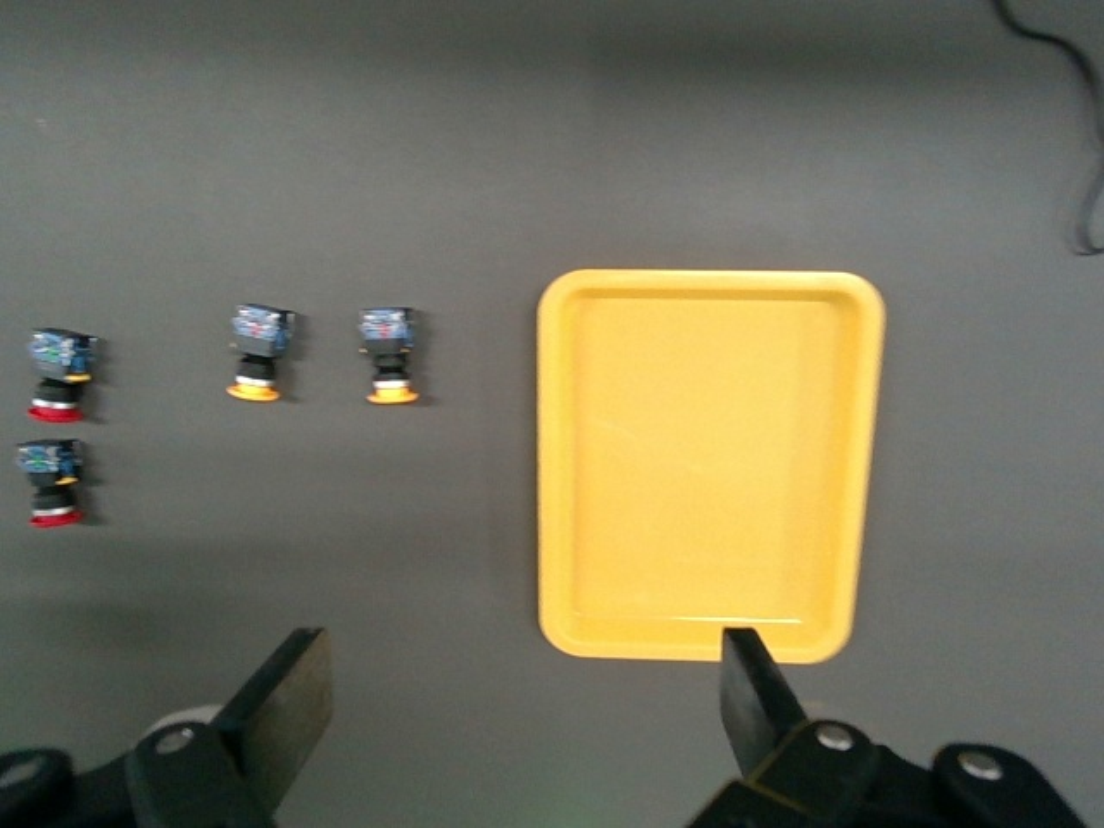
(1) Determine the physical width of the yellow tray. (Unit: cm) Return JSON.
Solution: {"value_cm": 26.8}
